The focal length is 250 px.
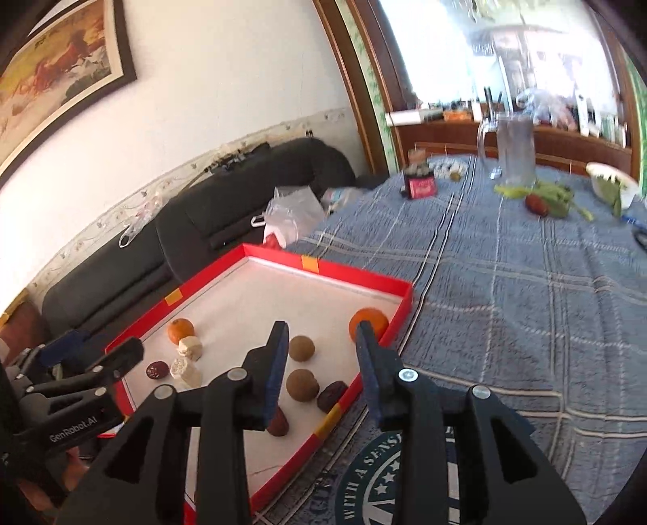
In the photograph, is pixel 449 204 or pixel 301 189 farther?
pixel 301 189

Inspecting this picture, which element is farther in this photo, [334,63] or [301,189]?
[334,63]

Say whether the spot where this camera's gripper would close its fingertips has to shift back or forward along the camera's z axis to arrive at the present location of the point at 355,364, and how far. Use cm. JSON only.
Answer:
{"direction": "forward", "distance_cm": 5.3}

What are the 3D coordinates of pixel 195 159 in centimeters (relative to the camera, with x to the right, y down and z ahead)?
(-62.8, -54.2, 105.3)

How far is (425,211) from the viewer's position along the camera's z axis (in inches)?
14.07

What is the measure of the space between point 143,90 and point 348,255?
1314 mm

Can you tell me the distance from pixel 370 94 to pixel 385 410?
5.181ft

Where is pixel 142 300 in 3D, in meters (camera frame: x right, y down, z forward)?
(-0.737, 0.139, 0.832)

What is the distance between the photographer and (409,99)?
1063 mm

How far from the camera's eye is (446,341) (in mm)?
176

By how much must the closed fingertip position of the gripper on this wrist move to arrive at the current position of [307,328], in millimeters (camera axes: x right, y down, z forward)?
(-12, 20, 97)

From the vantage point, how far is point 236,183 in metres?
1.01

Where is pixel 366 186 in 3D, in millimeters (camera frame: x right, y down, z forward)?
(237, -408, 1204)

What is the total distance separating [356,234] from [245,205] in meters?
0.81

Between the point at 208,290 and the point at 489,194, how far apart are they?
48.1cm

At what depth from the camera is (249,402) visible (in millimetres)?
67

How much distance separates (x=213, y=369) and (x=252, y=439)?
84 millimetres

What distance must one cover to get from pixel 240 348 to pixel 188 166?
1.16 metres

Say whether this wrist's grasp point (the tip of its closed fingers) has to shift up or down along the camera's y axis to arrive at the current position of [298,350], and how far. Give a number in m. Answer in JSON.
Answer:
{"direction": "down", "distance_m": 0.029}

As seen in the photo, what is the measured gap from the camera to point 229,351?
0.22 m

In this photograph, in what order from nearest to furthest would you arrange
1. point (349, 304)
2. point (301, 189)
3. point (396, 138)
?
point (349, 304) < point (301, 189) < point (396, 138)

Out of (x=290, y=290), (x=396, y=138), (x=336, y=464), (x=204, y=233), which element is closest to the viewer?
(x=336, y=464)

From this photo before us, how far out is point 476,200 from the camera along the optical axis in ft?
1.13

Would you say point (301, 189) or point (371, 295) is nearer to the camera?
point (371, 295)

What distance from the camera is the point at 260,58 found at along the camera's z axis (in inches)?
39.90

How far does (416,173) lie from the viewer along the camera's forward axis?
0.38 metres

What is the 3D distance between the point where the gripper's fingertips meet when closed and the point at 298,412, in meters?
0.07
